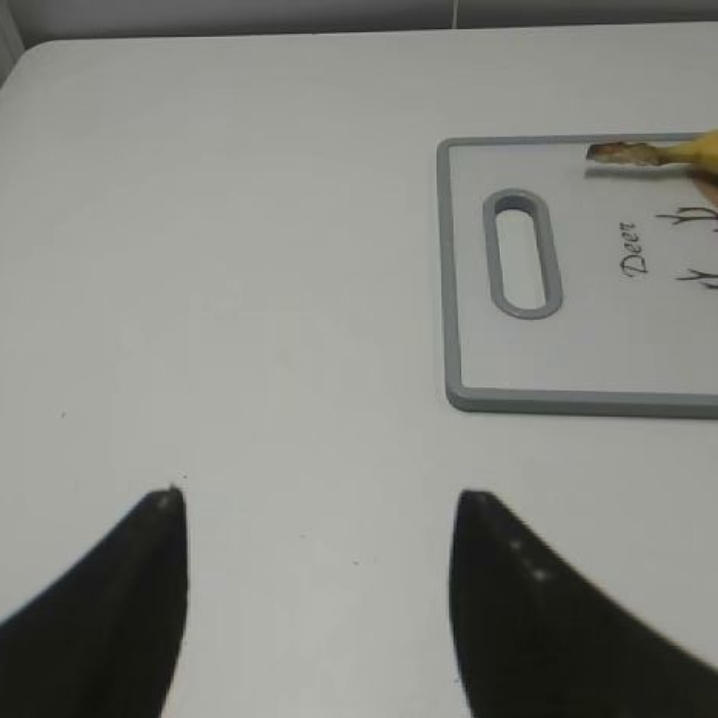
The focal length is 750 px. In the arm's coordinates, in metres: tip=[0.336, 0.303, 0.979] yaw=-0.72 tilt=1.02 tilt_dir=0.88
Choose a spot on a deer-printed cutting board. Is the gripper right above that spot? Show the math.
Deer-printed cutting board: pixel (608, 355)
Where the gripper would land: below the picture
Gap right in the picture ≈ 0.148 m
Gap up in the picture ≈ 0.199 m
Picture right, in the arm's axes = (cos(yaw), sin(yaw)) = (cos(-0.72), sin(-0.72)) = (0.752, -0.659)
Picture up, in the arm's axes = (-sin(yaw), cos(yaw)) = (0.659, 0.752)
Move = gap right × picture right + gap up × picture up = 0.148 × (0.752, -0.659) + 0.199 × (0.659, 0.752) = (0.242, 0.052) m
Target = tip + move = (0.336, 0.303) + (0.242, 0.052) = (0.578, 0.355) m
Length of the move = √(0.242² + 0.052²) = 0.248 m
Lined up (within 0.02 m)? 0.248 ≥ 0.02, so no
